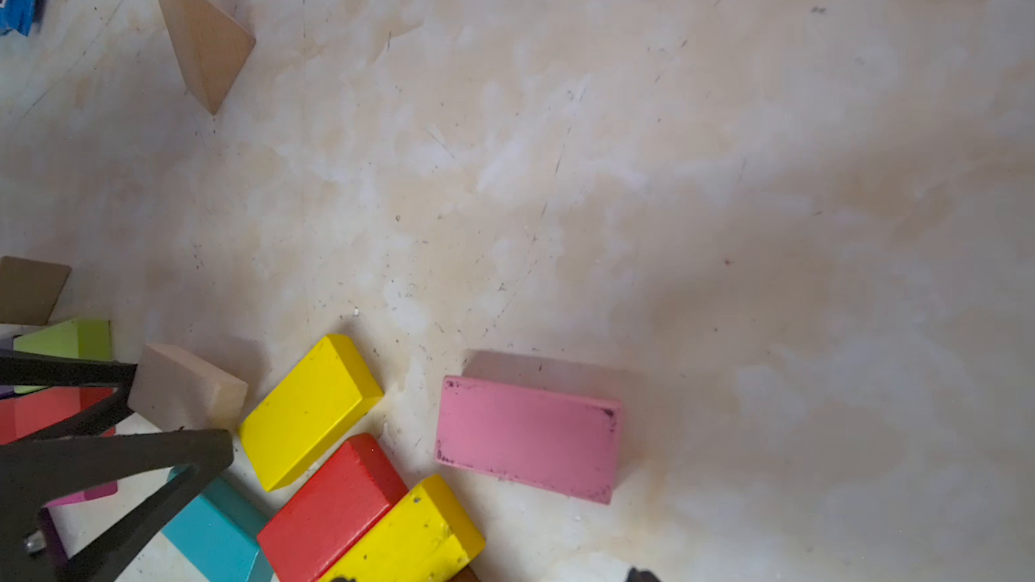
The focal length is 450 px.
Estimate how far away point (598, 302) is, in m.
0.158
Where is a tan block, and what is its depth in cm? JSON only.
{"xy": [187, 394], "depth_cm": 19.9}
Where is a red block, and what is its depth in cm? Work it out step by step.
Position in the image: (355, 485)
Edges: (274, 569), (386, 457)
Size in the image = √((386 − 274)² + (569 − 457)²) = 158 px
Real size ≈ 6.4 cm
Depth = focal length × real size ÷ size in the image = 450 × 6.4 ÷ 158 = 18.2 cm
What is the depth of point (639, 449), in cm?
15.1
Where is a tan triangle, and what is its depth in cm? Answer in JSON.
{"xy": [214, 44], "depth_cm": 20.6}
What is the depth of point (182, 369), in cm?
20.0
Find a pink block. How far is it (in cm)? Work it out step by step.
Position in the image: (542, 438)
Edges: (438, 425), (617, 453)
Size in the image = √((617 − 438)² + (453 − 425)²) = 181 px
Real size ≈ 6.2 cm
Depth = focal length × real size ÷ size in the image = 450 × 6.2 ÷ 181 = 15.4 cm
